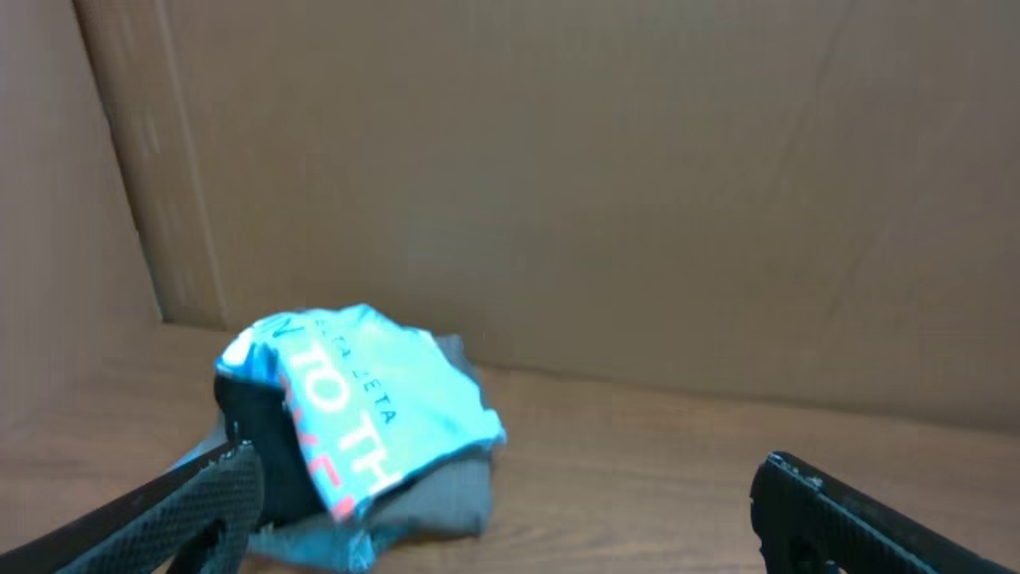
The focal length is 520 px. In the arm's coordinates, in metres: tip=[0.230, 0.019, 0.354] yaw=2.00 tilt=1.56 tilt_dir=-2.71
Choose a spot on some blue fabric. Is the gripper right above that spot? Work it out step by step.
Blue fabric: pixel (388, 412)
Going straight down, the gripper lands: below the picture
Error right in the picture ≈ -0.082 m
Error up in the picture ≈ 0.288 m
Picture right, in the arm's axes = (cos(yaw), sin(yaw)) = (cos(2.00), sin(2.00)) = (-0.416, 0.909)
Picture up, in the arm's axes = (-sin(yaw), cos(yaw)) = (-0.909, -0.416)
Move = error right × picture right + error up × picture up = -0.082 × (-0.416, 0.909) + 0.288 × (-0.909, -0.416) = (-0.228, -0.194) m
Goal = tip + move = (0.230, 0.019) + (-0.228, -0.194) = (0.002, -0.175) m
Distance to move = √((-0.228)² + (-0.194)²) = 0.299 m
Lined up (within 0.02 m)? 0.299 ≥ 0.02, so no
